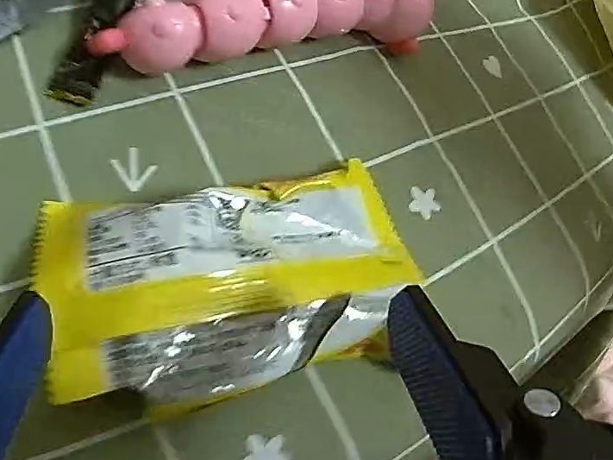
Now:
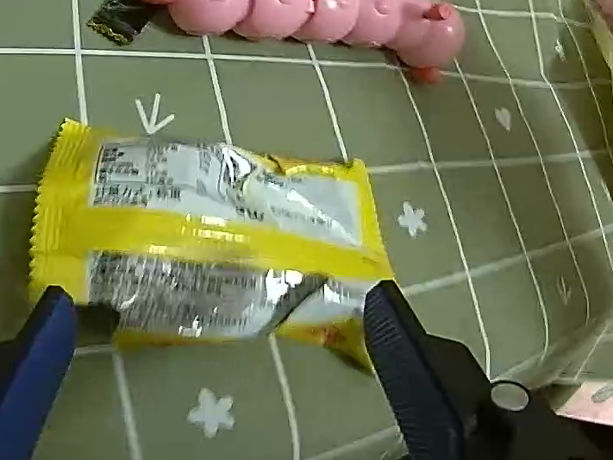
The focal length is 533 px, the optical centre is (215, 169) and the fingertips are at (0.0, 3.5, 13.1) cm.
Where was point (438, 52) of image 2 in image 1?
[410, 21]
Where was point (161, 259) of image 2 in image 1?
[174, 328]
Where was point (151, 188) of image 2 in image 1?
[144, 259]
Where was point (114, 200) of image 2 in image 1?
[110, 282]
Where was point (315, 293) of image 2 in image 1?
[340, 318]
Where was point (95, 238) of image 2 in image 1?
[102, 325]
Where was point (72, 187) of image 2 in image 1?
[67, 277]
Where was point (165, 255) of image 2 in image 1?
[177, 323]
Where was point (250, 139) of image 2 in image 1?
[237, 170]
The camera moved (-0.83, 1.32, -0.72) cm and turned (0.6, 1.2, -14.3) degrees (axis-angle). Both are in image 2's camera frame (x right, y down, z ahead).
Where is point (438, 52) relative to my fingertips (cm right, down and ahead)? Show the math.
Same point in image 1: (410, 21)
Lens distortion: too large to triangulate
Estimated depth ≈ 21.6 cm
Right of the camera ≈ 9.8 cm
Down from the camera ≈ -5.2 cm
Offset = (right, down, depth) − fingertips = (9.8, -5.2, 21.6) − (0.0, 3.5, 13.1) = (9.8, -8.7, 8.5) cm
If I closed now, would that point be between the fingertips? no
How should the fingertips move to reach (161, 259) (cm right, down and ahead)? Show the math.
Same point in image 1: (174, 328)
Lens distortion: small
Corrected for the turn = (174, 328) rotated by (-0.6, -1.2, 14.3) degrees = (124, 318)
Disparity in y = 318 − 259 = 59 px
Pixels from centre = 318 − 169 = 149 px
Depth = (focal length × move down − pixels from centre × move ahead) / disparity = (533 × 1.32 − 149 × (-0.72)) / 59 = (703.56 − (-107.28)) / 59 = 810.84 / 59 = 13.7 cm
Right of the camera = (x − centre x) × depth / focal length = (161 − 215) × 13.7 / 533 = -1.4 cm
Down from the camera = (y − centre y) × depth / focal length = (259 − 169) × 13.7 / 533 = 2.3 cm
Offset = (right, down, depth) − fingertips = (-1.4, 2.3, 13.7) − (0.0, 3.5, 13.1) = (-1.4, -1.2, 0.6) cm
If I closed now, would that point be between the fingertips? maybe
